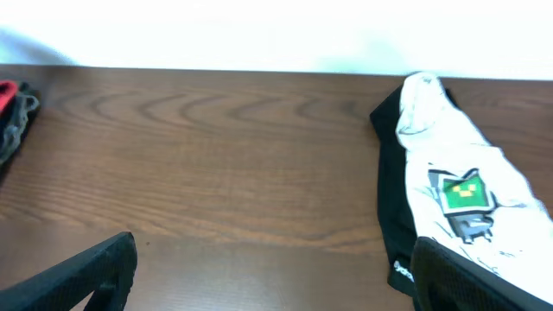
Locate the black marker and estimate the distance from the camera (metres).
No black marker in this image
